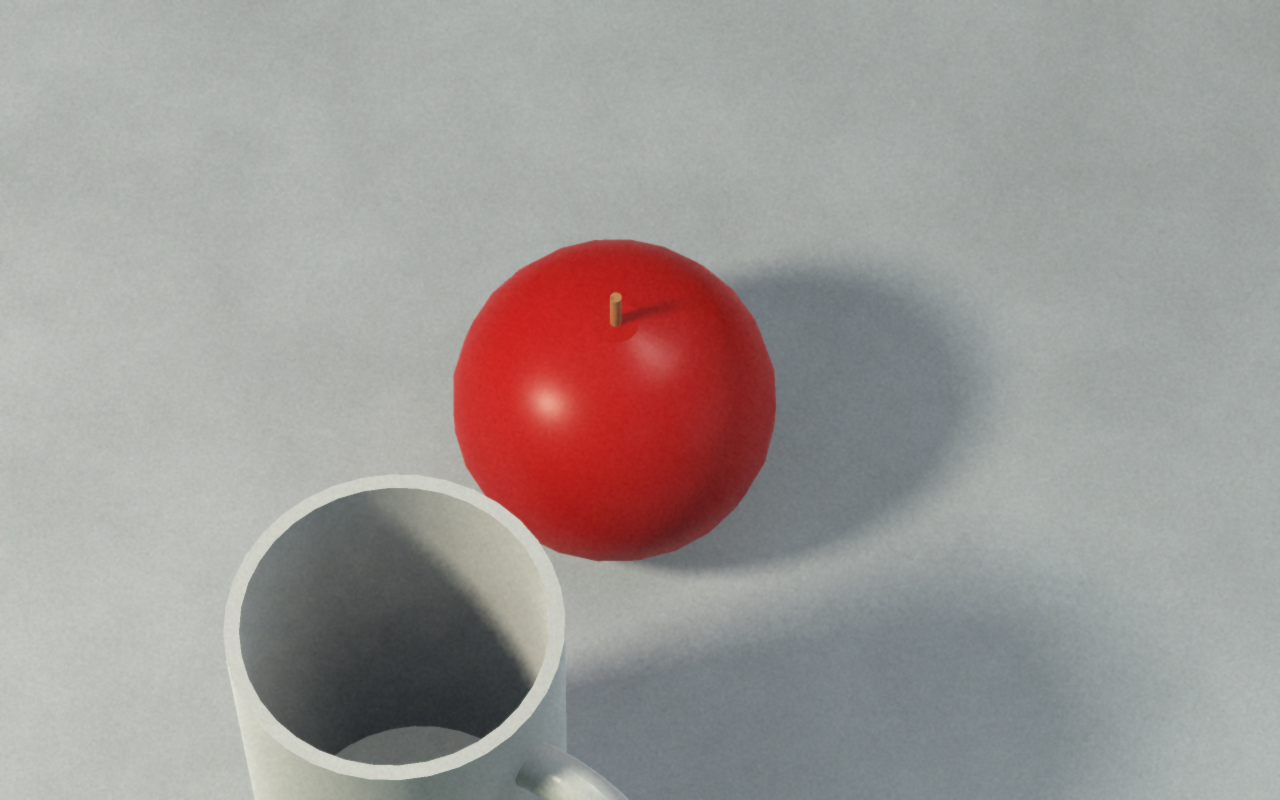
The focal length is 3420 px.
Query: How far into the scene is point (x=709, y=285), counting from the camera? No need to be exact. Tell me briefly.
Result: Point (x=709, y=285) sits about 76 cm away.
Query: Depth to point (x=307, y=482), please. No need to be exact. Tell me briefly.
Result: Around 80 cm.
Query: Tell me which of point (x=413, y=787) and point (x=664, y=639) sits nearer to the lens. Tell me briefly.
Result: That would be point (x=413, y=787).
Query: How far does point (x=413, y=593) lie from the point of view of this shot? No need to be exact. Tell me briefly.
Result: Estimated at 71 cm.
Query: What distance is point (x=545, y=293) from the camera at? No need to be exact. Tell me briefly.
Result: Estimated at 76 cm.
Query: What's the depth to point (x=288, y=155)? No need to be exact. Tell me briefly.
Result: Maybe 85 cm.
